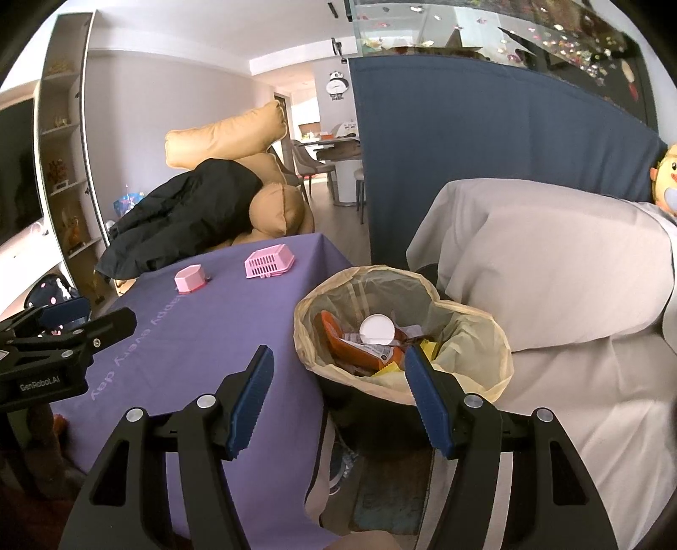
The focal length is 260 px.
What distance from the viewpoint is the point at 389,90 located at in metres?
0.386

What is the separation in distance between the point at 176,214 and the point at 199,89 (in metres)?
2.972

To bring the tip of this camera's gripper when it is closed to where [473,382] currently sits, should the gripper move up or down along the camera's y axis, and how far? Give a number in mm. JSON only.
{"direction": "down", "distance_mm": 73}

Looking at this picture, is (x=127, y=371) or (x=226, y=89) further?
(x=226, y=89)

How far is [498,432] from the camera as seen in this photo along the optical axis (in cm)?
5.6

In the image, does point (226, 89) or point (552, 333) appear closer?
point (552, 333)

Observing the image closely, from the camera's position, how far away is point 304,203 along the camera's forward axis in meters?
0.784

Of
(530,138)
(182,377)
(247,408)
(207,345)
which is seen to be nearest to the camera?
(247,408)

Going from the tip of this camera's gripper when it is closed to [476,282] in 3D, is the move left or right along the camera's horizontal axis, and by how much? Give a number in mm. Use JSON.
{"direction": "right", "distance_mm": 168}

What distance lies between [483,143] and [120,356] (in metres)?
0.746

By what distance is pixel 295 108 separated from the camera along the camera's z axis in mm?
4887

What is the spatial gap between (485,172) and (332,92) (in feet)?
14.038

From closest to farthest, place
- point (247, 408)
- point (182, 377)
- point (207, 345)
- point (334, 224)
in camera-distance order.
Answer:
point (247, 408) → point (182, 377) → point (207, 345) → point (334, 224)

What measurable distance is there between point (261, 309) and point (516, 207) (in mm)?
351

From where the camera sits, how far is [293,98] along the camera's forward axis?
473.6cm

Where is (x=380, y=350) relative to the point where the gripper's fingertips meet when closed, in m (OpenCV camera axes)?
(0.047, 0.042, 0.173)

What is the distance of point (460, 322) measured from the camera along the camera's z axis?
11.81 inches

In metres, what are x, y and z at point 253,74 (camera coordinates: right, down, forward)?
(-1.503, -3.682, 3.309)

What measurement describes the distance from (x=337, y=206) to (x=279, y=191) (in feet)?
8.076

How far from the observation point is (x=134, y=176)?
1.721 meters

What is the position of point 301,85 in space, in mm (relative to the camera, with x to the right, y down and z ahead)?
(-802, -4174, 4279)

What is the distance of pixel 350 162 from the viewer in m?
2.709

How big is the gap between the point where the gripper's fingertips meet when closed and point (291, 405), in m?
0.154

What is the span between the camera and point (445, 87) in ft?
1.179

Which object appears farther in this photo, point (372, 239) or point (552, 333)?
point (372, 239)

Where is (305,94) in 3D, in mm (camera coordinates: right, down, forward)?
(-740, -4170, 4630)

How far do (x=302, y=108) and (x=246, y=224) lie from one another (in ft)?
17.870
